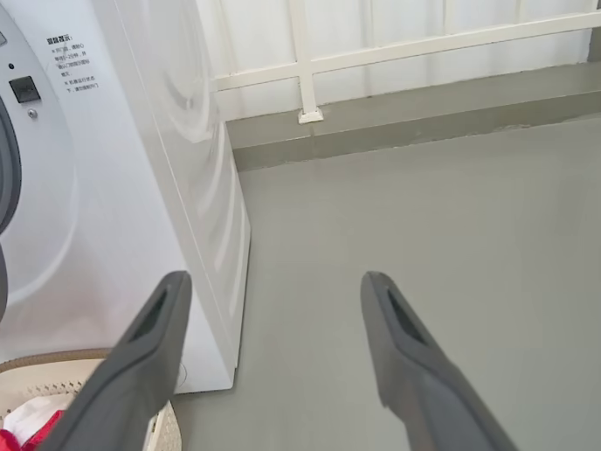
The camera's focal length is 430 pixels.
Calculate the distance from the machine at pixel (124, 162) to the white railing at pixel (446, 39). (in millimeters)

~1144 mm

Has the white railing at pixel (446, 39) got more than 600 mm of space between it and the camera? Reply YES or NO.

YES

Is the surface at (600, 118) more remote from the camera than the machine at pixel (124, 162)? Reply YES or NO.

YES

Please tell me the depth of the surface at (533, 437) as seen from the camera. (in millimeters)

~521 mm

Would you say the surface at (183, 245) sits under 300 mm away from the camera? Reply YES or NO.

NO

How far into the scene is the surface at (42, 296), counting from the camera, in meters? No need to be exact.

~0.49 m

